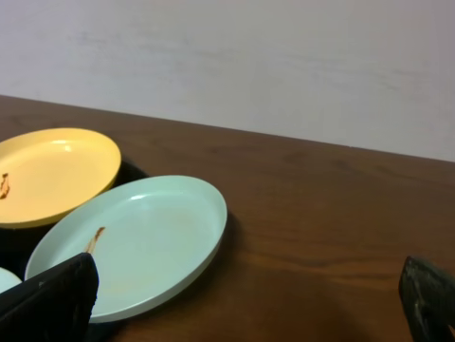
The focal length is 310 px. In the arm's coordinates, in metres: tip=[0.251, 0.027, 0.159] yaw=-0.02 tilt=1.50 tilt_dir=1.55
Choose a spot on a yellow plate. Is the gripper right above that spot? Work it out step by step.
Yellow plate: at (42, 172)
Going straight down, the gripper lands: below the image
Error right in the image ≈ -0.263 m
Error up in the image ≈ 0.284 m
Image right, in the arm's axes = (cos(yaw), sin(yaw)) = (cos(-0.02), sin(-0.02)) = (1.000, -0.020)
Image up, in the arm's axes = (-sin(yaw), cos(yaw)) = (0.020, 1.000)
Move = error right * image right + error up * image up = -0.263 * (1.000, -0.020) + 0.284 * (0.020, 1.000) = (-0.257, 0.289) m
Goal = tip + move = (0.251, 0.027) + (-0.257, 0.289) = (-0.006, 0.316) m
Length of the move = sqrt((-0.257)^2 + 0.289^2) = 0.387 m
Lined up (within 0.02 m)? 0.387 >= 0.02, so no
